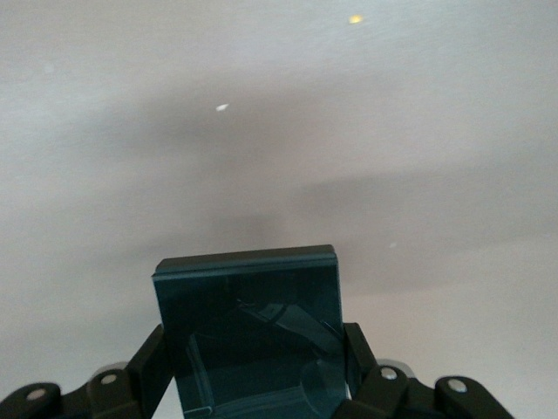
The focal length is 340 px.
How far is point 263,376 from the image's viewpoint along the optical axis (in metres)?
0.14

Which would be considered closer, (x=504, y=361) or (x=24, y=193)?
(x=24, y=193)

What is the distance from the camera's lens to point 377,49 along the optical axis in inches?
6.94

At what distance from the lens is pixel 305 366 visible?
0.14 meters

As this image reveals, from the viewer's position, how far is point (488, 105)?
0.18 metres

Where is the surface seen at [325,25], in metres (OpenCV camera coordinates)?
(0.023, -0.095, 0.173)

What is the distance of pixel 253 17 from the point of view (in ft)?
0.56

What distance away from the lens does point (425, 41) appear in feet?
0.57

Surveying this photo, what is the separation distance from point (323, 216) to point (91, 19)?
0.17m

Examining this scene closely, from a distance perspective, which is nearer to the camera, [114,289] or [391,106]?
[391,106]

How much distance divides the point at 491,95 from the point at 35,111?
26.0 centimetres

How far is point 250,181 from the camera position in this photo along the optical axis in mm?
208

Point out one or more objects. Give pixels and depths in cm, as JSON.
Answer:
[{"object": "black phone", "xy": [249, 313], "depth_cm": 13.0}]

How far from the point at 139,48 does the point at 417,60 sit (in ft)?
0.49

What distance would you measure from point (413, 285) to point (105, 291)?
222 mm

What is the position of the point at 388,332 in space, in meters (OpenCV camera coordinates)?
(0.080, 0.091, 0.251)

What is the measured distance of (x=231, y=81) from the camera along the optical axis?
185 mm

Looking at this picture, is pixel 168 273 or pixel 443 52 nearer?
pixel 168 273
